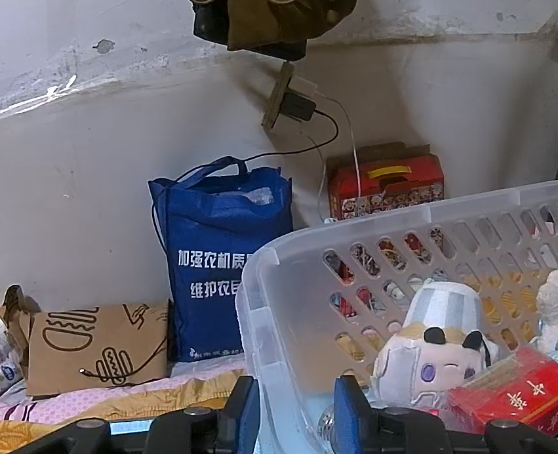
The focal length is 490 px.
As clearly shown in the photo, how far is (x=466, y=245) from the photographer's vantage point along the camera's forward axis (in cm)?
28.2

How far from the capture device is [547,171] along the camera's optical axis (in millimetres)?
1201

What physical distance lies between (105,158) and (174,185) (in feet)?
0.507

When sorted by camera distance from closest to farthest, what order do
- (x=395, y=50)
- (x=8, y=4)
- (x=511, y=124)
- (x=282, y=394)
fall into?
(x=282, y=394) → (x=8, y=4) → (x=395, y=50) → (x=511, y=124)

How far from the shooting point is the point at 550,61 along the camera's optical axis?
1.104 meters

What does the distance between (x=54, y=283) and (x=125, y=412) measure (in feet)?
1.144

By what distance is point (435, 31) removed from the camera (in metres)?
1.011

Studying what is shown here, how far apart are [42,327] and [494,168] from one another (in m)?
1.116

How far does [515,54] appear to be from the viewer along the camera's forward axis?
1.076m

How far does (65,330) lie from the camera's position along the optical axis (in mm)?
922

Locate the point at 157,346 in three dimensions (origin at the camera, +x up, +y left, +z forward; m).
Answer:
(-0.229, 0.238, 0.916)

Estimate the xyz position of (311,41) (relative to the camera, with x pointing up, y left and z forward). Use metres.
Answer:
(0.380, -0.064, 0.953)

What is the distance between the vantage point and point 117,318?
3.120 ft

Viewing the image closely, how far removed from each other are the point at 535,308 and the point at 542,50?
42.81 inches

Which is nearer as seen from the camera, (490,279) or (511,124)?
(490,279)

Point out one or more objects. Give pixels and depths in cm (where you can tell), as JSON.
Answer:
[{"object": "clear slotted plastic basket", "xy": [494, 199]}, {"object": "white plush toy", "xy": [428, 351], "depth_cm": 24.2}, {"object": "brown paper bag", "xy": [94, 346], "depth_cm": 90.7}, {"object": "blue shopping bag", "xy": [218, 261], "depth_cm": 87.5}, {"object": "red tin", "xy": [385, 184], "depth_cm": 103.7}, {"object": "red box", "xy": [520, 392], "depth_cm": 19.8}]

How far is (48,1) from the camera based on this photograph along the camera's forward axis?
0.792 metres

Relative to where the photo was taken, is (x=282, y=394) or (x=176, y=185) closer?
(x=282, y=394)
